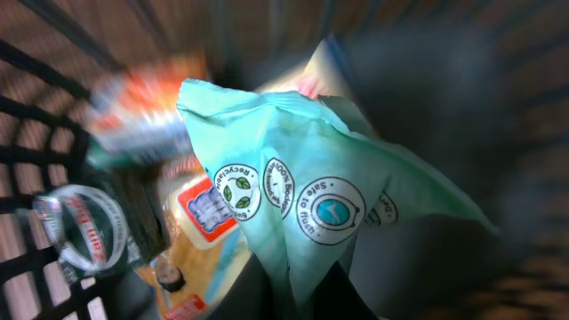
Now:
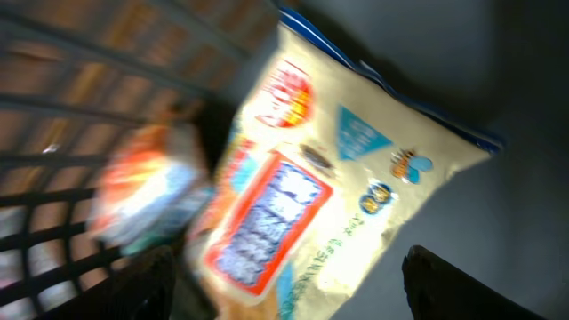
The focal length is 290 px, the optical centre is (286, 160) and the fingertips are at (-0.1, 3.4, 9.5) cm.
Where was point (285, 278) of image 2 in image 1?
[234, 237]
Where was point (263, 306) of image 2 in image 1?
[208, 252]
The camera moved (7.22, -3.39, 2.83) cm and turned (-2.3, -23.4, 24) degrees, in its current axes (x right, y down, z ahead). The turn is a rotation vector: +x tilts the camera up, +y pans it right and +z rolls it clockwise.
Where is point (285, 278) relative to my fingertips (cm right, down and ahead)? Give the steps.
In image 1: (234, 237)
Lens distortion: small
Corrected for the turn = (234, 237) rotated by (2.3, 23.4, -24) degrees = (385, 217)
Disparity in x = 385 - 285 = 100 px
Pixels from centre = 385 - 286 = 99 px
Depth = (focal length * move right - pixels from centre * move ahead) / disparity = (290 * 7.22 - 99 * 2.83) / 100 = (2093.8 - 280.17) / 100 = 1813.63 / 100 = 18.1 cm
Right of the camera = (x - centre x) * depth / focal length = (285 - 286) * 18.1 / 290 = -0.1 cm
Down from the camera = (y - centre y) * depth / focal length = (278 - 160) * 18.1 / 290 = 7.4 cm
From the fingertips = (right, down, depth) - fingertips = (-0.1, 7.4, 18.1) - (-0.1, 3.4, 9.5) = (0.0, 4.0, 8.6) cm
Would closing now pinch that exact spot? no
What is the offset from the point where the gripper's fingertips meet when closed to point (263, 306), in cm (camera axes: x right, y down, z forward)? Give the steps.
In image 1: (208, 252)
Lens distortion: small
Corrected for the turn = (208, 252) rotated by (2.3, 23.4, -24) degrees = (367, 238)
Disparity in x = 367 - 263 = 104 px
Pixels from centre = 367 - 286 = 81 px
Depth = (focal length * move right - pixels from centre * move ahead) / disparity = (290 * 7.22 - 81 * 2.83) / 104 = (2093.8 - 229.23) / 104 = 1864.57 / 104 = 17.9 cm
Right of the camera = (x - centre x) * depth / focal length = (263 - 286) * 17.9 / 290 = -1.4 cm
Down from the camera = (y - centre y) * depth / focal length = (306 - 160) * 17.9 / 290 = 9.0 cm
From the fingertips = (right, down, depth) - fingertips = (-1.4, 9.0, 17.9) - (-0.1, 3.4, 9.5) = (-1.3, 5.6, 8.4) cm
Would closing now pinch that exact spot? no
